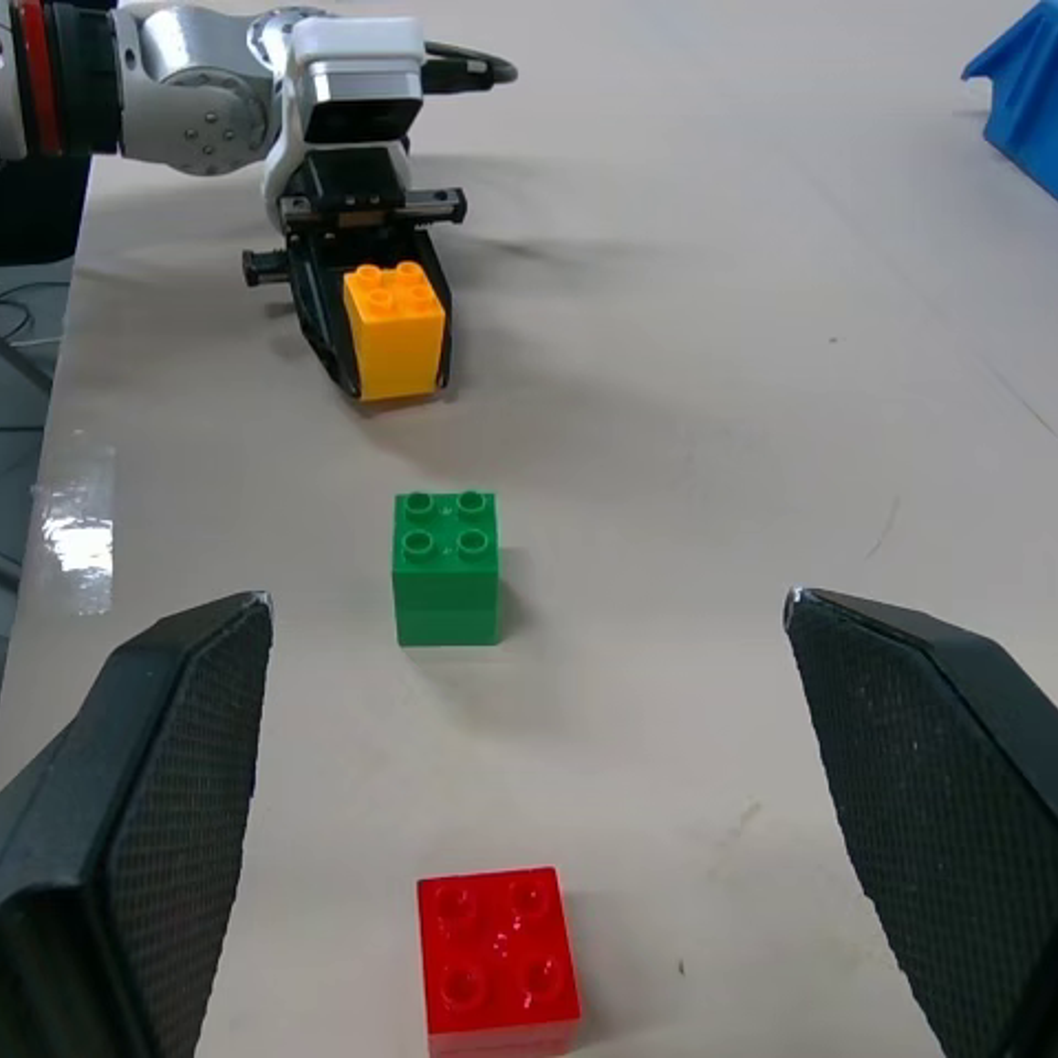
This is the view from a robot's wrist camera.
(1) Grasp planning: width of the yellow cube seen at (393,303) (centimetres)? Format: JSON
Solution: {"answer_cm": 3.1}
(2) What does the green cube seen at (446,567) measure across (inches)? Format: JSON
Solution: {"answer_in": 1.1}
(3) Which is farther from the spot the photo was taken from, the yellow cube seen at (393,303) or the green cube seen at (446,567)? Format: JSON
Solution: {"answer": "yellow cube"}
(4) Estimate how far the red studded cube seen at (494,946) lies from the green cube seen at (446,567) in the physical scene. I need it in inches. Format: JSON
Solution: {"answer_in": 3.6}
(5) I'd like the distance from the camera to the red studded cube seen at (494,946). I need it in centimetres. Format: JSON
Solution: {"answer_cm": 17.3}
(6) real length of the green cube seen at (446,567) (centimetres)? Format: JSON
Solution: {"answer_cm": 4.3}
